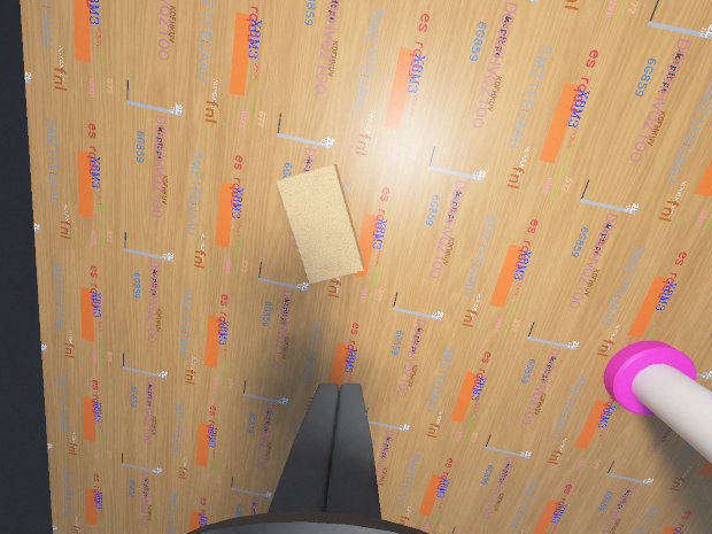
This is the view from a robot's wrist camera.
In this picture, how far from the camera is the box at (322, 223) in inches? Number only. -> 13.6
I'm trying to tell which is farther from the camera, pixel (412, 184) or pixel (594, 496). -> pixel (594, 496)
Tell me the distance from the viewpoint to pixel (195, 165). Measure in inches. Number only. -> 14.3
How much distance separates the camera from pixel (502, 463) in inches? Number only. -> 17.3
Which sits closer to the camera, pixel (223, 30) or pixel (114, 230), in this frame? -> pixel (223, 30)
